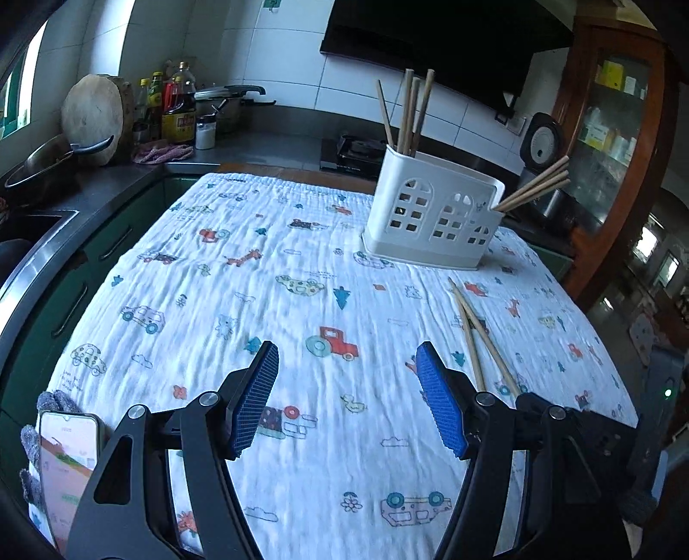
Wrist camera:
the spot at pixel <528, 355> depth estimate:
0.270 metres.
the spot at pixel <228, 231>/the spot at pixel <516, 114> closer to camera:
The spot at pixel <228, 231>.
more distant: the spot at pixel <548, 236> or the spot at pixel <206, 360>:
The spot at pixel <548, 236>.
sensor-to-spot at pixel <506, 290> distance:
0.380 metres.
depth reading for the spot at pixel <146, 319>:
0.196 metres.
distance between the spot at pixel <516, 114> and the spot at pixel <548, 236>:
0.668 metres.
